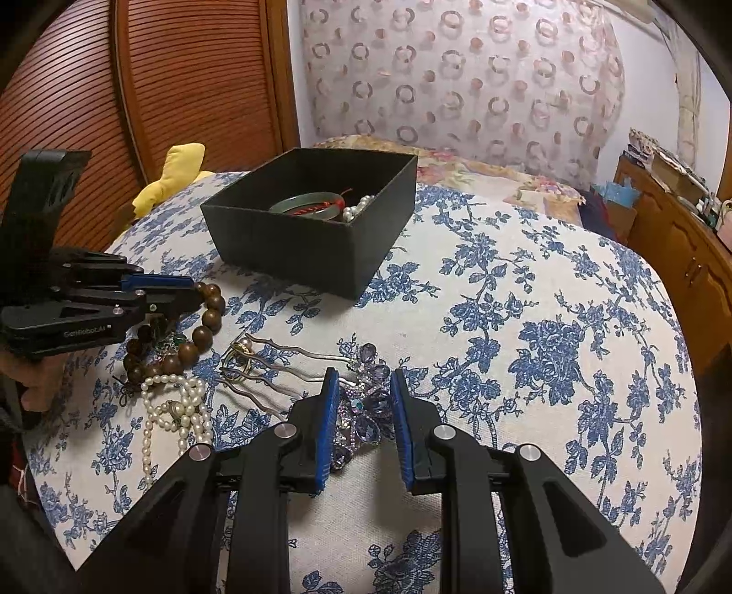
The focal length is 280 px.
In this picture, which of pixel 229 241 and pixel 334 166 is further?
pixel 334 166

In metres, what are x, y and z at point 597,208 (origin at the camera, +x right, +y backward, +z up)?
(1.024, -0.862, 0.441)

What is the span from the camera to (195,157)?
544mm

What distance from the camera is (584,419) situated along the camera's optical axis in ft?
0.363

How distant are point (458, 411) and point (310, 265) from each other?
0.118m

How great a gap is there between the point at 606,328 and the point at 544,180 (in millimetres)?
1269

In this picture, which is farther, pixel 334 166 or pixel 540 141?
pixel 540 141

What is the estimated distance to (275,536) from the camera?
4.3 centimetres

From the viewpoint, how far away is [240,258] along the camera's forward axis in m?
0.199

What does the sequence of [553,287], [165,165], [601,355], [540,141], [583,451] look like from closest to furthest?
[583,451] → [601,355] → [553,287] → [165,165] → [540,141]

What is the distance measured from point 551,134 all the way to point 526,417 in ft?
6.809

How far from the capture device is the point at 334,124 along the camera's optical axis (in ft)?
6.207

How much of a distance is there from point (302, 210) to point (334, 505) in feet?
0.784

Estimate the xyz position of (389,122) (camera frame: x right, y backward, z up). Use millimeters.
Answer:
(186, -1749, 1374)

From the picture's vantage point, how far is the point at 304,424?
0.085 metres

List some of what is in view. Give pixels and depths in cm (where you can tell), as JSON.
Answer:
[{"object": "pearl strand", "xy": [183, 407]}, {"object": "hair comb", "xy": [362, 411], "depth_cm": 12.4}, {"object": "gold ring", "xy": [245, 352]}]

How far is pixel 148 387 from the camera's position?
137mm

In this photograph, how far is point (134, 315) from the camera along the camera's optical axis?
12.1cm
